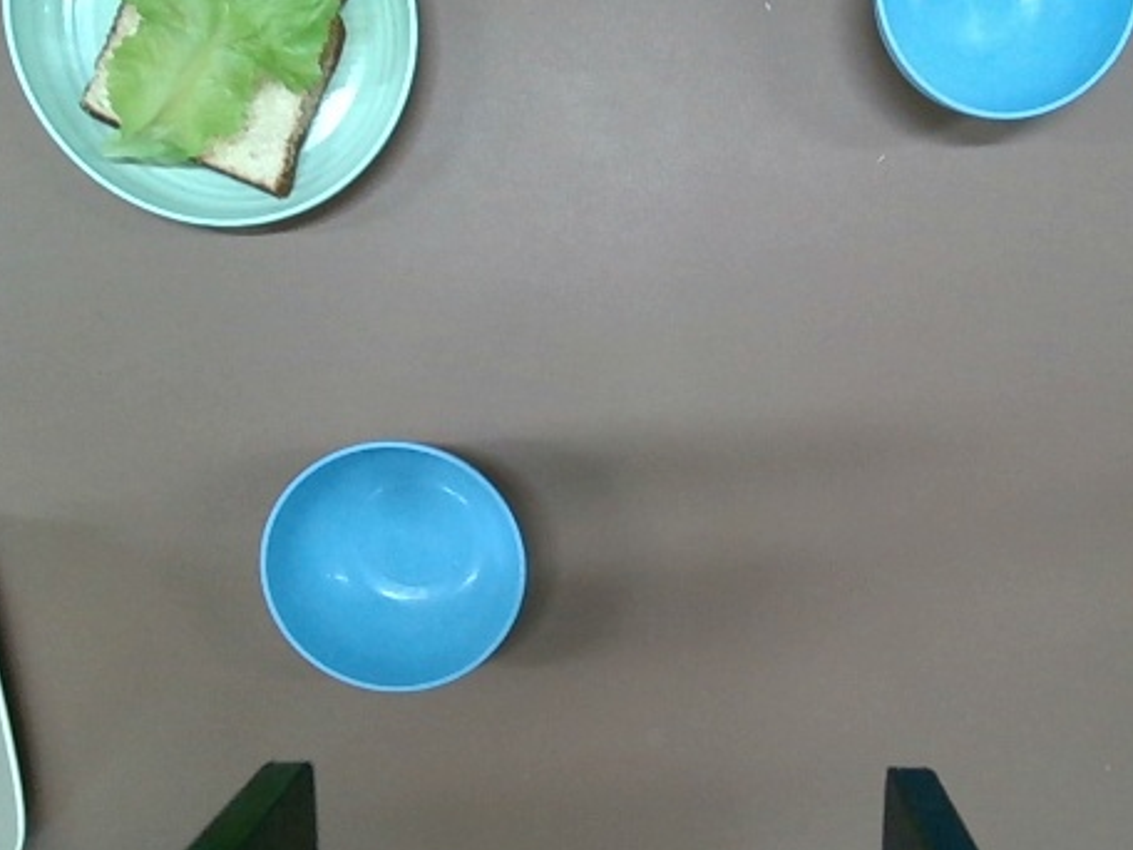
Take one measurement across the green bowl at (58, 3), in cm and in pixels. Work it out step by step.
Actual size ≈ 19.8 cm
Edges: (6, 22), (416, 22)
Apparent size = 416 − 6 = 410 px
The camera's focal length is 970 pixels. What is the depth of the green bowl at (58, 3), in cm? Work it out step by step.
Depth = focal length × actual size / apparent size = 970 × 19.8 / 410 = 46.8 cm
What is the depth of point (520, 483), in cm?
54.6
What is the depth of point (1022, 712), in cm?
58.8
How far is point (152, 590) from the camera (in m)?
0.54
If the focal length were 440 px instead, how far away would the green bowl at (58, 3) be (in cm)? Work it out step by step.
Depth = focal length × actual size / apparent size = 440 × 19.8 / 410 = 21.2 cm
